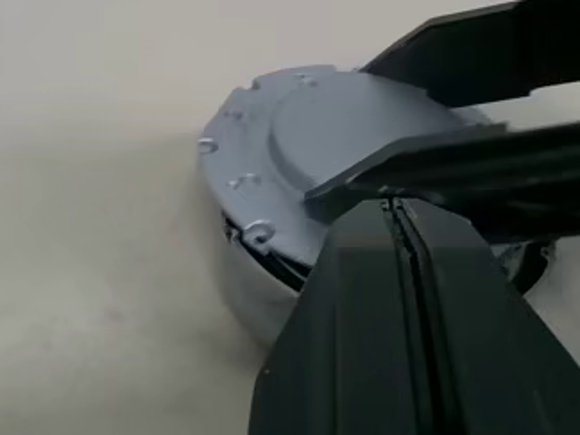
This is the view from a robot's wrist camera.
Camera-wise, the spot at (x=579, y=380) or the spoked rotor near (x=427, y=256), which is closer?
The camera can't see the spoked rotor from here.

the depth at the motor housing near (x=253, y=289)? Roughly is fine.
17 cm.

